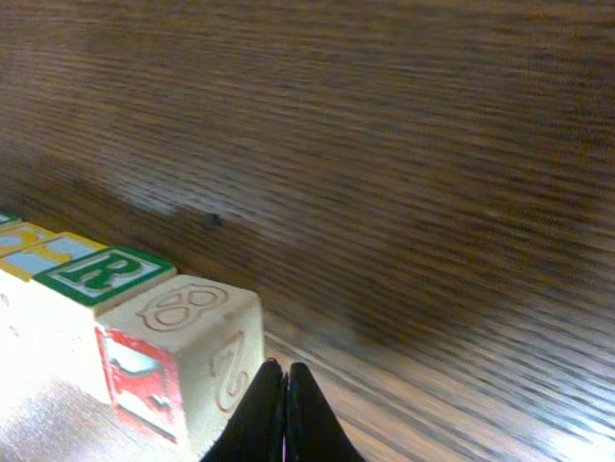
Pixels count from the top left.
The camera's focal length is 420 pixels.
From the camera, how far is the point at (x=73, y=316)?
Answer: 4.0 in
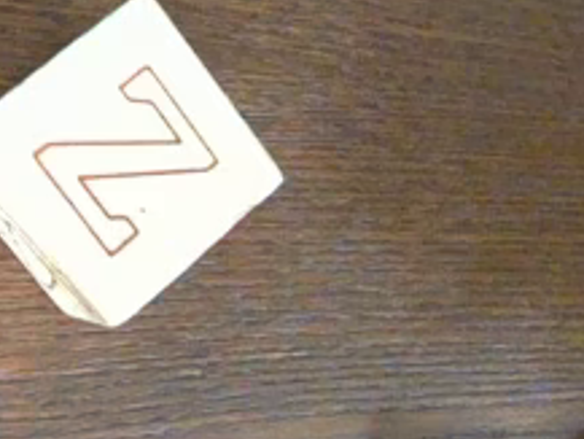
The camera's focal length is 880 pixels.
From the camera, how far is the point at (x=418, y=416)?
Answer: 6.3 in
